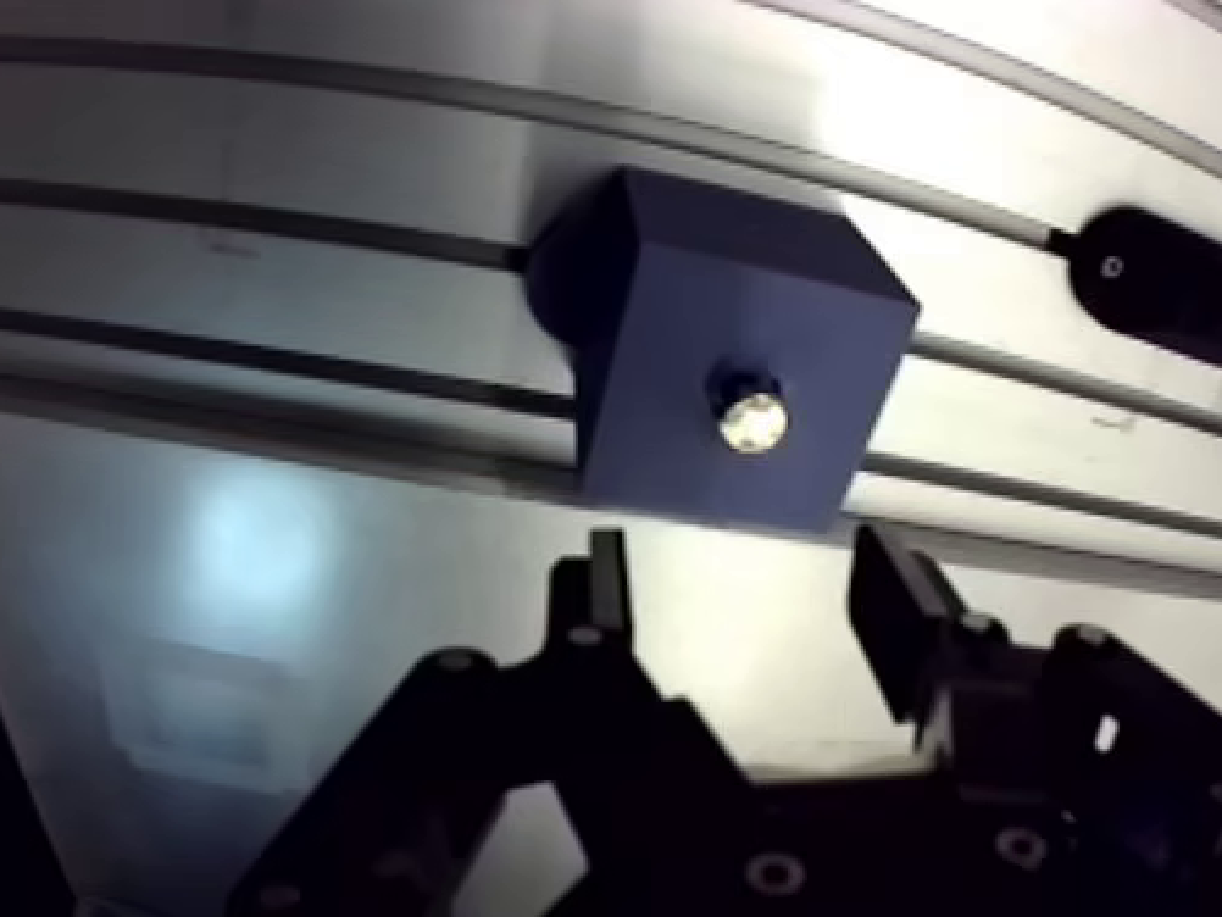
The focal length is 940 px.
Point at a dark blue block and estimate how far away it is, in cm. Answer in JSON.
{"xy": [720, 354], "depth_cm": 23.1}
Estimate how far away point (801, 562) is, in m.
0.346
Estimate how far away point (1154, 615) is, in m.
0.367
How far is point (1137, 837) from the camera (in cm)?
10.7
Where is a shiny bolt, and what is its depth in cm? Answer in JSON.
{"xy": [750, 420], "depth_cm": 23.1}
